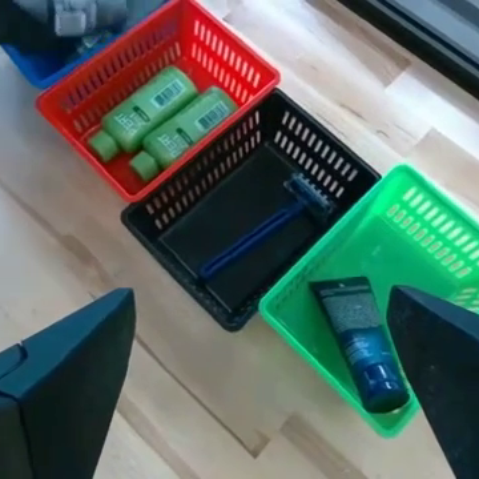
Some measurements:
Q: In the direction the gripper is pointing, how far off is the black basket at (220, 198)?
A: Roughly 0.247 metres
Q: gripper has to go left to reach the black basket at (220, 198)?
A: Yes
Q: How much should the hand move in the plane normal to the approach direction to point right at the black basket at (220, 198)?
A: 0.020 metres to the left, then 0.037 metres down
